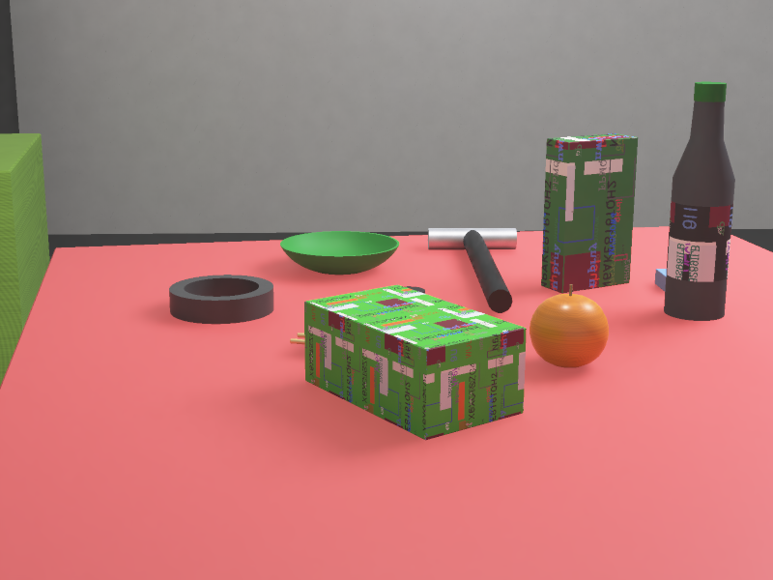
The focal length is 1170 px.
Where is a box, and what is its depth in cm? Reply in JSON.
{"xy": [415, 359], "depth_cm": 84.2}
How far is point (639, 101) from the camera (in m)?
4.589
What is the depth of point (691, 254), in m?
1.144
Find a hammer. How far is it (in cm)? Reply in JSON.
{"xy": [480, 257], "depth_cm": 131.7}
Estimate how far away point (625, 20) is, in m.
4.507
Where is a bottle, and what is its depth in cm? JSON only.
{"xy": [701, 215], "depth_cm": 113.2}
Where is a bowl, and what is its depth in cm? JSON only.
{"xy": [339, 247], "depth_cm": 141.6}
